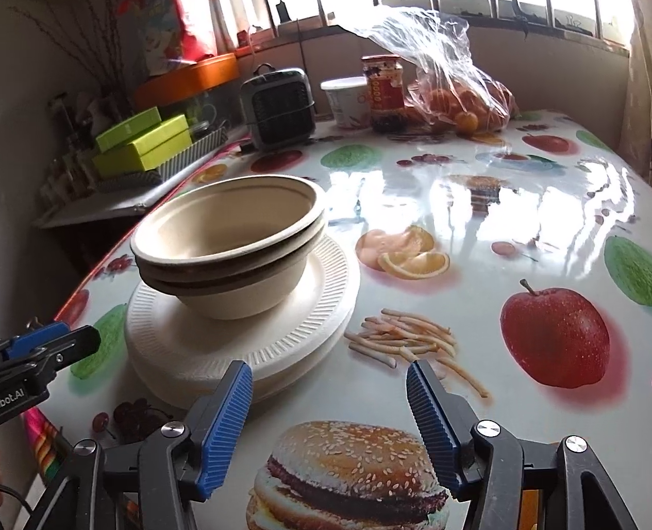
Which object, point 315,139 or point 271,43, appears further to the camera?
point 271,43

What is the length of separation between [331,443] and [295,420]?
0.081ft

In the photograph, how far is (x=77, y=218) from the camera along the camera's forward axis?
0.62 meters

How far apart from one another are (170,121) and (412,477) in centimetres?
72.8

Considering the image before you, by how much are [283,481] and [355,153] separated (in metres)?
0.41

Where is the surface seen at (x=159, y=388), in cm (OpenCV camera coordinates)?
(-9.9, 7.1, 15.8)

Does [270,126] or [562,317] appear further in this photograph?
[270,126]

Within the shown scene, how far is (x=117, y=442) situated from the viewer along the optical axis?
15.4cm

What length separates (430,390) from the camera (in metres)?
0.09

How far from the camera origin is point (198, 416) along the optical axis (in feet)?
0.27

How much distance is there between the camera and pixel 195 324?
0.20 meters

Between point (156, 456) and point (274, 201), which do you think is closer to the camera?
point (156, 456)

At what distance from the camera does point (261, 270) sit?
0.511 ft

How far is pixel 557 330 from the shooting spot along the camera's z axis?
0.16 metres

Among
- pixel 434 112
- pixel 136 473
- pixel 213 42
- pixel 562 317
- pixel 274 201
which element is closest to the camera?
pixel 136 473

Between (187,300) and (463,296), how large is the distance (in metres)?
0.18

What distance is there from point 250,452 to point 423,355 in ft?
0.36

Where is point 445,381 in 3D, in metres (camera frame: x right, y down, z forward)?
(0.066, 0.063, 0.156)

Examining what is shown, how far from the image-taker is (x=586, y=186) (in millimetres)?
279

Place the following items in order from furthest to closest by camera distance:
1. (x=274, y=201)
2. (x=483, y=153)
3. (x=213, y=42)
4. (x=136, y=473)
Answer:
(x=213, y=42) > (x=483, y=153) > (x=274, y=201) > (x=136, y=473)

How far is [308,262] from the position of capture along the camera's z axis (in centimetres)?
23.4

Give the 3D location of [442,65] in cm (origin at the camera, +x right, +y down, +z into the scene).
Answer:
(20.0, -34.8, 44.4)

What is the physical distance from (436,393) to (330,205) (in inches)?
10.21
